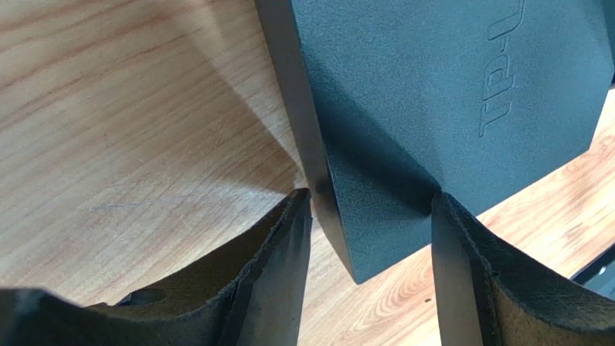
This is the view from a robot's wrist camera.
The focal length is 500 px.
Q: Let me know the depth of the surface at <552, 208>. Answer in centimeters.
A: 26.1 cm
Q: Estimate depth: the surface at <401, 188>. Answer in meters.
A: 0.136 m
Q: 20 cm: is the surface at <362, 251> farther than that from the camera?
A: No
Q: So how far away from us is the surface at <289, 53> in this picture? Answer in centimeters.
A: 10.2 cm
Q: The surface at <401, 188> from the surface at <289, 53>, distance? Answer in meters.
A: 0.053 m
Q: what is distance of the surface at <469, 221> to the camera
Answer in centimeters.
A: 11.3 cm
